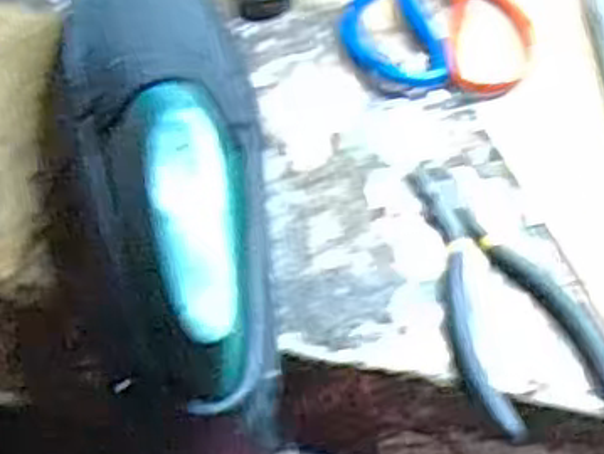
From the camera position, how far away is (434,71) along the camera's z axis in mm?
569

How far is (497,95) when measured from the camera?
56.4cm

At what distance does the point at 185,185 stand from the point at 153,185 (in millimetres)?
12

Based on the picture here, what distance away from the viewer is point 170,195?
0.384 meters

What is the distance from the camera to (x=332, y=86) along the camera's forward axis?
56.1 centimetres

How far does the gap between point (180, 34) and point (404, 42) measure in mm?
144

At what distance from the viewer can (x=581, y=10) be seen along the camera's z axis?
60.2 centimetres

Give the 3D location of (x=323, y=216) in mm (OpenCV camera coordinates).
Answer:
(11, -5, 508)

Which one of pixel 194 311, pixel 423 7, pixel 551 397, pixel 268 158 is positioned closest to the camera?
pixel 194 311

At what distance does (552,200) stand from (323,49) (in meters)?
0.150

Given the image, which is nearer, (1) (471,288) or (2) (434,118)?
(1) (471,288)

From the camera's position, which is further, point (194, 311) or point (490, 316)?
point (490, 316)

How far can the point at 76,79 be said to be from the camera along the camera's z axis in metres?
0.462

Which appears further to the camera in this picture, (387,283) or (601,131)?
(601,131)

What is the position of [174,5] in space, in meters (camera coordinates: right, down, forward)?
(-0.062, -0.107, 0.505)

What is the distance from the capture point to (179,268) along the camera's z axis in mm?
372

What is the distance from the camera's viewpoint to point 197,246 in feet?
1.244

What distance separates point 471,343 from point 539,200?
3.81 inches

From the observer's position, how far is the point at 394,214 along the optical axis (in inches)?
20.20

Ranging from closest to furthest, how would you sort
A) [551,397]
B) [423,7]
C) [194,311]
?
1. [194,311]
2. [551,397]
3. [423,7]

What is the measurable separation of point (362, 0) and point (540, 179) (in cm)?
15.2

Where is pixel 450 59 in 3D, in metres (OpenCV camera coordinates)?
(0.080, -0.090, 0.572)

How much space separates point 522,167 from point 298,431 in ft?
0.575
